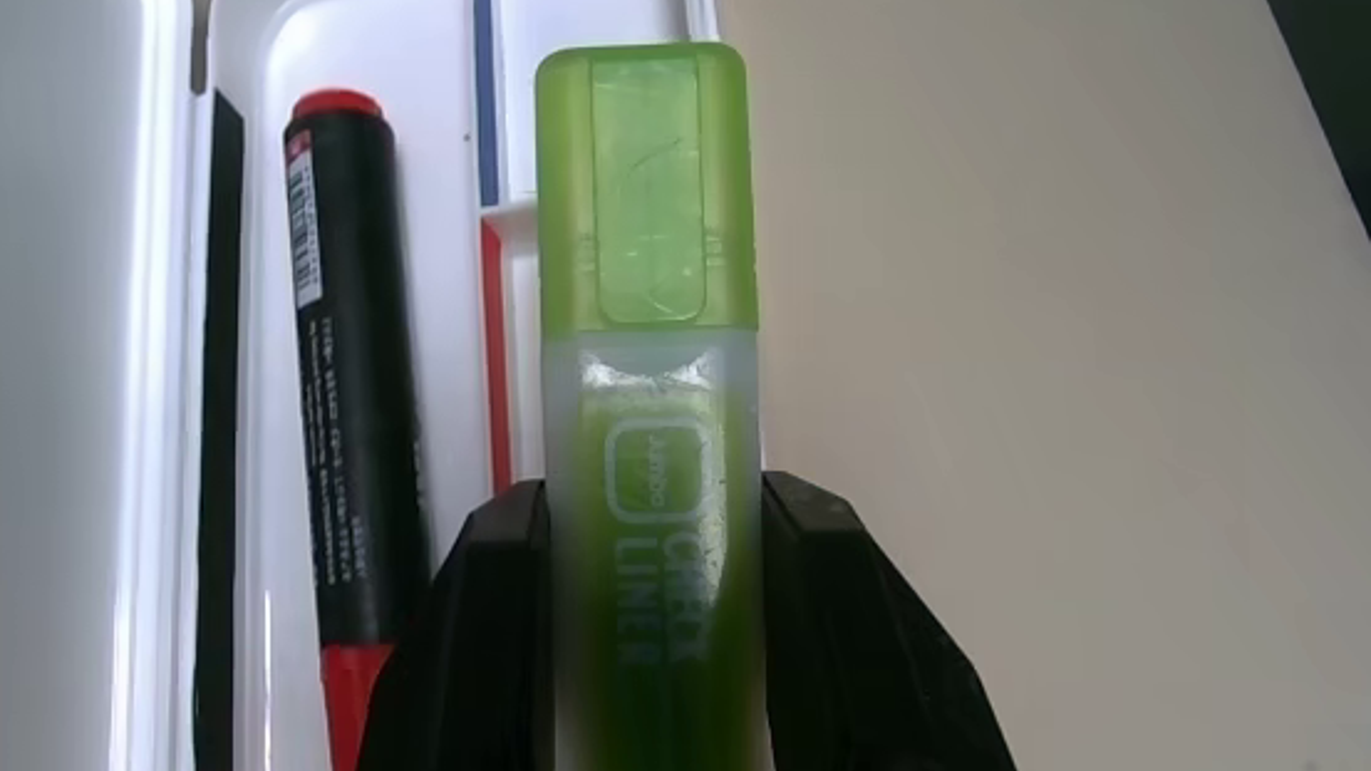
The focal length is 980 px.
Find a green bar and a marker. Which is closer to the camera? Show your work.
Green bar: at (640, 373), depth ~ 10.4 cm
Marker: at (348, 425), depth ~ 14.9 cm
Compare the depths: 10.4 < 14.9
Closer to the camera: green bar
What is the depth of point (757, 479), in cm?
10.8
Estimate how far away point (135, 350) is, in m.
0.153
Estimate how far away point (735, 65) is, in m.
0.107
